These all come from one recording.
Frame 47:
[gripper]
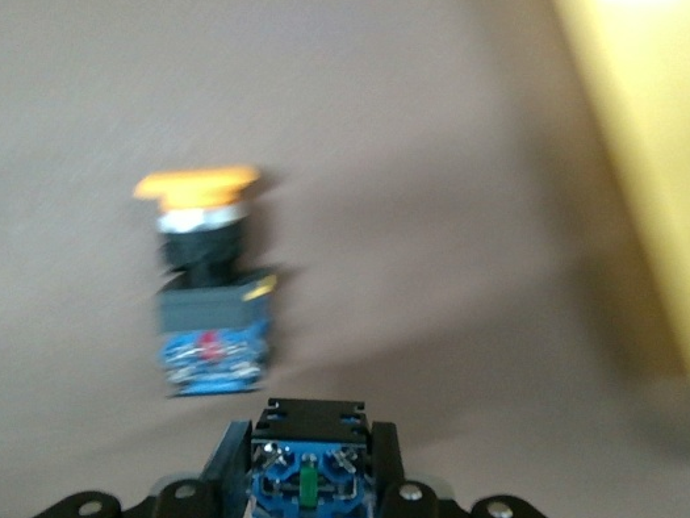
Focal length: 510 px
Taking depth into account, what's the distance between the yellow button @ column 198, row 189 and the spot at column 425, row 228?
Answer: about 8.6 centimeters
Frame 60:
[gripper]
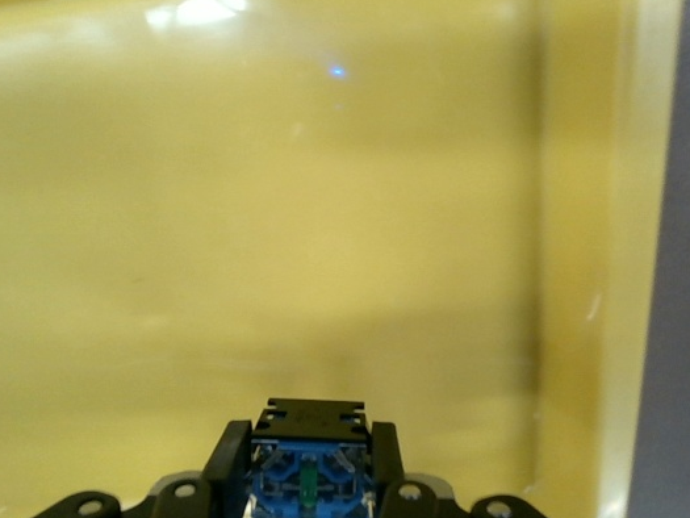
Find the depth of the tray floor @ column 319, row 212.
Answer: about 17.6 centimeters
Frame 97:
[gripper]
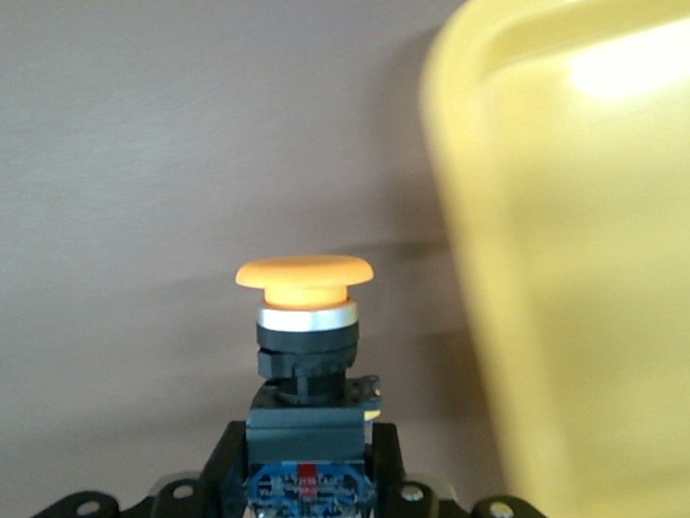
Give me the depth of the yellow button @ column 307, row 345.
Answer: about 14.0 centimeters
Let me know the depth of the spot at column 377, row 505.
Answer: about 12.3 centimeters
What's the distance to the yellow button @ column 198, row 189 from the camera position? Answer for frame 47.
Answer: about 17.6 centimeters
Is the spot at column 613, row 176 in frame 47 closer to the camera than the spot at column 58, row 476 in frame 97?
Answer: yes
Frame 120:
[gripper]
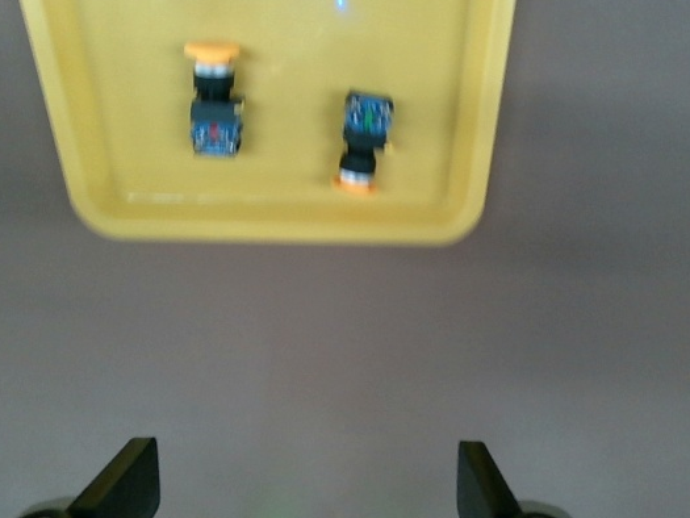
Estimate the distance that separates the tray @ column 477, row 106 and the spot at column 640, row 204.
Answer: about 17.9 centimeters
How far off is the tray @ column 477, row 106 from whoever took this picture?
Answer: about 38.5 centimeters
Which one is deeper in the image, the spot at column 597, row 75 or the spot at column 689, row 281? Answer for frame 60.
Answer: the spot at column 689, row 281
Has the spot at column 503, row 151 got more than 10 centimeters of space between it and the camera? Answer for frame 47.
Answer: yes
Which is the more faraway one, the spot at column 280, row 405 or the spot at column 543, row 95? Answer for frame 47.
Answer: the spot at column 543, row 95
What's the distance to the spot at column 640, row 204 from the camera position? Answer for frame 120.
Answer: about 43.8 centimeters
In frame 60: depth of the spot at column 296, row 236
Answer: about 18.0 centimeters
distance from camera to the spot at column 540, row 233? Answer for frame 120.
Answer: about 45.1 centimeters
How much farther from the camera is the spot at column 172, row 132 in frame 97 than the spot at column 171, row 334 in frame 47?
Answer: 3.3 centimeters
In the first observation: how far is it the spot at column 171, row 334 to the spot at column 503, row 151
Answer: about 14.0 centimeters
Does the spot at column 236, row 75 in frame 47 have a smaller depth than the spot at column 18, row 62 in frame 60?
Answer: no
